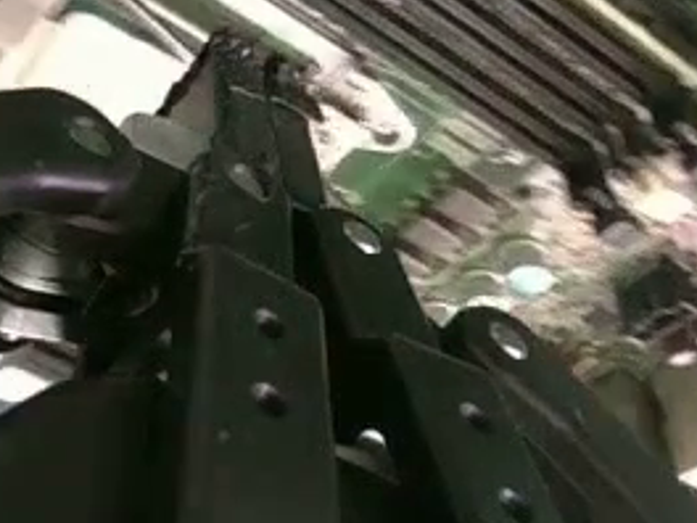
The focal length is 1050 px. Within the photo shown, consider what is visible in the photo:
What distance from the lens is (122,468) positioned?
7.8 cm

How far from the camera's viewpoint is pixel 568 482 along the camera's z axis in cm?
10.9

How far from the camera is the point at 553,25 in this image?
0.188m

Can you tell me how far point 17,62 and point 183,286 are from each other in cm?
10.7

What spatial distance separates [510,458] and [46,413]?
40 mm

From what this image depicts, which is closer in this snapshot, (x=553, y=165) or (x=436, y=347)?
(x=436, y=347)

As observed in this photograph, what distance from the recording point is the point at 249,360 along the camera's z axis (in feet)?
0.283

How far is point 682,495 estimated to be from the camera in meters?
0.111

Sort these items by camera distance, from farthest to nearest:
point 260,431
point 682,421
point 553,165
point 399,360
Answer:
point 682,421
point 553,165
point 399,360
point 260,431

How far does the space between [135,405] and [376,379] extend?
0.027m

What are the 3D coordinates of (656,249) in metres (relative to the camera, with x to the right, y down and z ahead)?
(0.063, -0.003, 0.234)

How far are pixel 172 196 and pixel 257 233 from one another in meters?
0.011

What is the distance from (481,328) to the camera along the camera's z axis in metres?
0.123

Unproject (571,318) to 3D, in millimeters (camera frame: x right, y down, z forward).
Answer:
(49, 12, 250)

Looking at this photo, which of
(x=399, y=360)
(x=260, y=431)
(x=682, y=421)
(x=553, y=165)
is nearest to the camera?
(x=260, y=431)

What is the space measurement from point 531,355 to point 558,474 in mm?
17

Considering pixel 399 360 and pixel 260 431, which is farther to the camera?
pixel 399 360

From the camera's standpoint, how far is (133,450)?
3.14 inches

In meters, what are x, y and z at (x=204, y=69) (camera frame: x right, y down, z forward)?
(-0.021, -0.028, 0.149)

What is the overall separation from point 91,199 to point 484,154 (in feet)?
0.403

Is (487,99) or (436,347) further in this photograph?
(487,99)

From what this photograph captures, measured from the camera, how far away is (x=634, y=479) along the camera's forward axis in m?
0.109

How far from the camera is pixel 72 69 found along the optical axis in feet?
0.613
